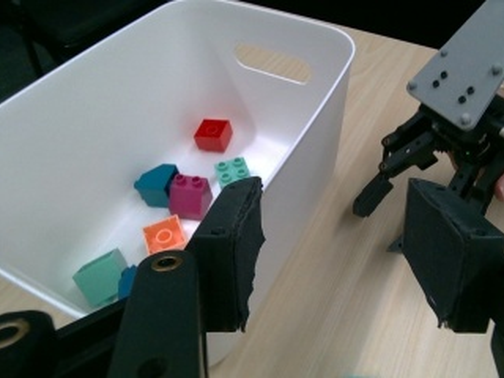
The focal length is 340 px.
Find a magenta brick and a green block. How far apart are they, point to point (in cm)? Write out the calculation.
Magenta brick: at (191, 194), depth ≈ 31.6 cm
Green block: at (98, 276), depth ≈ 26.7 cm
Difference in the image plane ≈ 8.6 cm
Depth difference = 31.6 − 26.7 = 4.9 cm
Straight-line distance = √(difference in the image plane² + depth difference²) = √(8.6² + 4.9²) = 9.9 cm
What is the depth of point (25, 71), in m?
1.560
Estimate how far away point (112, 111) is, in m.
0.287
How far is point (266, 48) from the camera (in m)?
0.315
